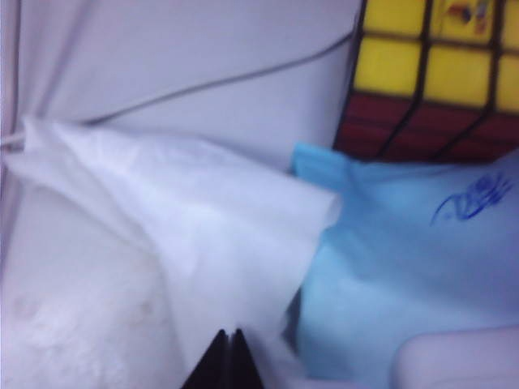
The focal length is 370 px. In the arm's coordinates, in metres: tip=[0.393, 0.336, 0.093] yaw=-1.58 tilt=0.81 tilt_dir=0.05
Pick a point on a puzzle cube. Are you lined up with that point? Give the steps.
Puzzle cube: pixel (438, 72)
Where the gripper would land if lowered vertically: (252, 320)
Error right in the picture ≈ 0.057 m
Error up in the picture ≈ 0.071 m
Picture right, in the arm's axes = (cos(yaw), sin(yaw)) = (cos(-1.58), sin(-1.58)) = (-0.009, -1.000)
Picture up, in the arm's axes = (-sin(yaw), cos(yaw)) = (1.000, -0.009)
Move = error right × picture right + error up × picture up = 0.057 × (-0.009, -1.000) + 0.071 × (1.000, -0.009) = (0.070, -0.058) m
Target = tip + move = (0.393, 0.336) + (0.070, -0.058) = (0.463, 0.278) m
Distance to move = √(0.070² + (-0.058)²) = 0.091 m
Lined up (within 0.02 m)? 0.091 ≥ 0.02, so no
